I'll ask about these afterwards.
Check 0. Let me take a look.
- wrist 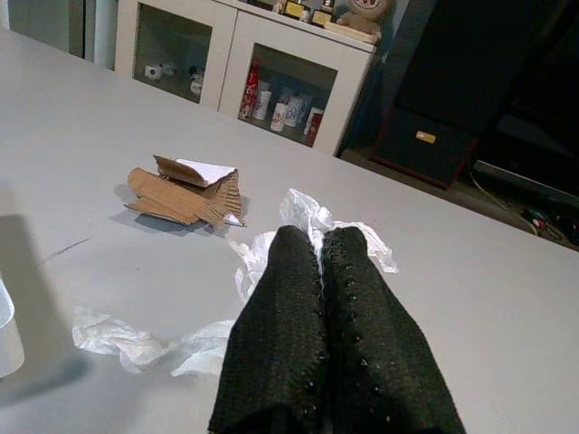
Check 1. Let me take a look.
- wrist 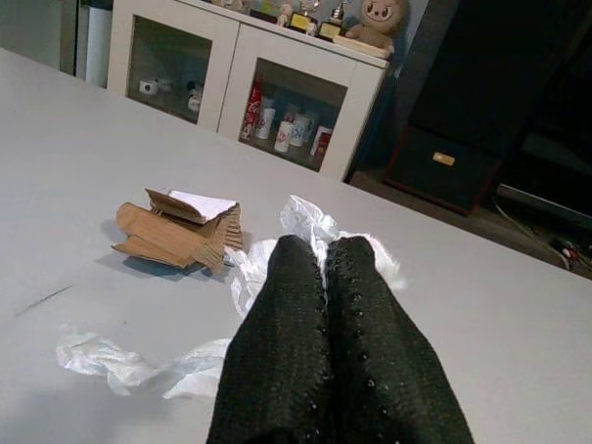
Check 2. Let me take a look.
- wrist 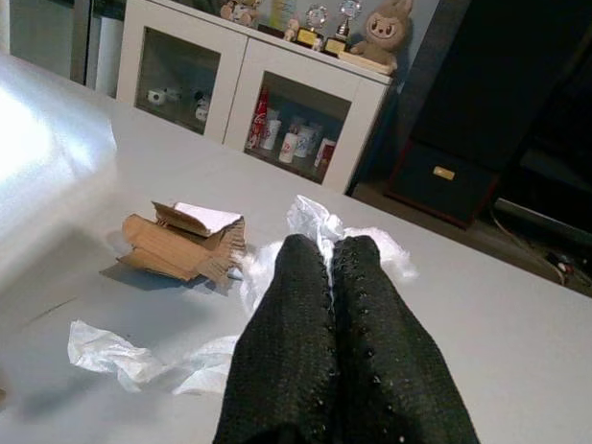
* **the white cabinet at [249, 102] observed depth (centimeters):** 101
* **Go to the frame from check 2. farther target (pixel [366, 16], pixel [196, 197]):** pixel [366, 16]
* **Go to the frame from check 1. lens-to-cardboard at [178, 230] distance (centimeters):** 31
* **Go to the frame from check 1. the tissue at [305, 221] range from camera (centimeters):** 11
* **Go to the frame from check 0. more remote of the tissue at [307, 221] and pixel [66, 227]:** pixel [66, 227]
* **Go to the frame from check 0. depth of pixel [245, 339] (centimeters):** 6
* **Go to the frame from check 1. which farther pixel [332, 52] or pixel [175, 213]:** pixel [332, 52]
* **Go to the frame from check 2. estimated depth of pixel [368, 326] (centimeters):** 6
